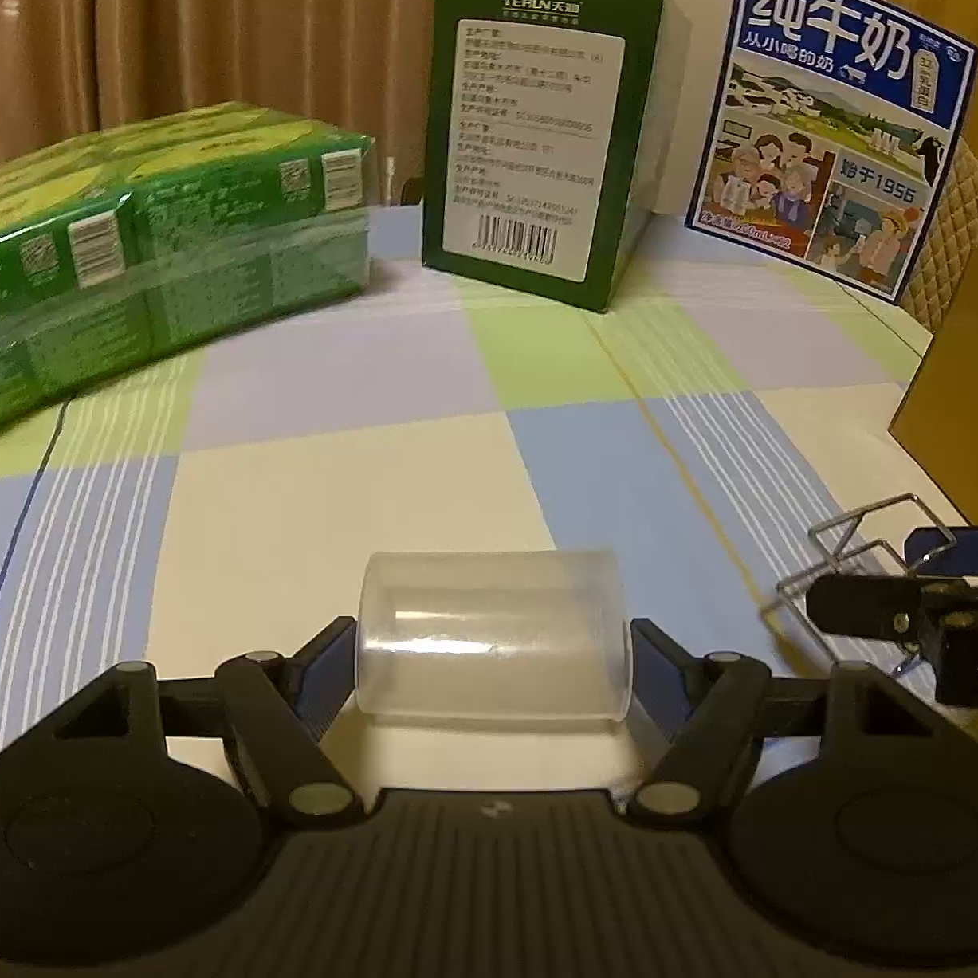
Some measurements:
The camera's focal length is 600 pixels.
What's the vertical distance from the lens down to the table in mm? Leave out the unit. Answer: 165
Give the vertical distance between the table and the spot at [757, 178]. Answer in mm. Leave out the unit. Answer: 69
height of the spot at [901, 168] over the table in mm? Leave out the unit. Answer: 133
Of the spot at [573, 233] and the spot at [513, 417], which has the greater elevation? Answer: spot at [573, 233]
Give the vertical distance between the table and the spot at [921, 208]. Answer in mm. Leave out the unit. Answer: 106
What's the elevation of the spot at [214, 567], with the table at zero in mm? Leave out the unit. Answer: 0
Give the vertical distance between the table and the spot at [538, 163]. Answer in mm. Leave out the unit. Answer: 84
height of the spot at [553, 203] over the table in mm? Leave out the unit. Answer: 62
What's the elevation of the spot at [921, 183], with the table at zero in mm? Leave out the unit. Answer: 128
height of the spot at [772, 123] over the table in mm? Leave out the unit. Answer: 124
